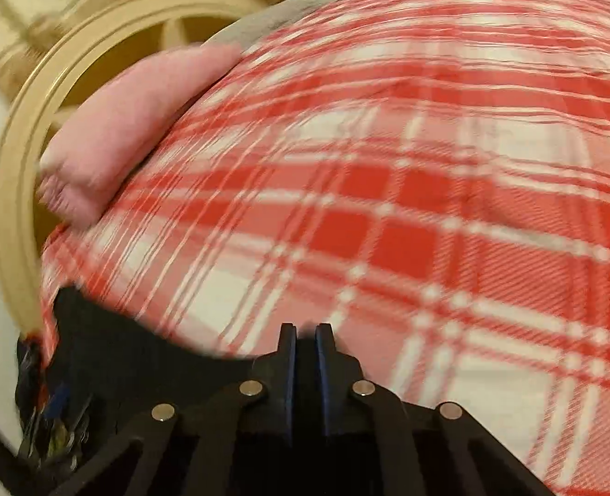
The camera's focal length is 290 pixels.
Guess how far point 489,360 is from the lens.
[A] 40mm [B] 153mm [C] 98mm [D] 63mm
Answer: [C]
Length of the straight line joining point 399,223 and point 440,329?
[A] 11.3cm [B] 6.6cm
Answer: [B]
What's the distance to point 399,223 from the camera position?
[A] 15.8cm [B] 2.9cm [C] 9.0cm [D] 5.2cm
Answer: [A]
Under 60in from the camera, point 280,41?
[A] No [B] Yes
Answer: [B]
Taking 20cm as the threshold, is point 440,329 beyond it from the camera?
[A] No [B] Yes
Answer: [A]
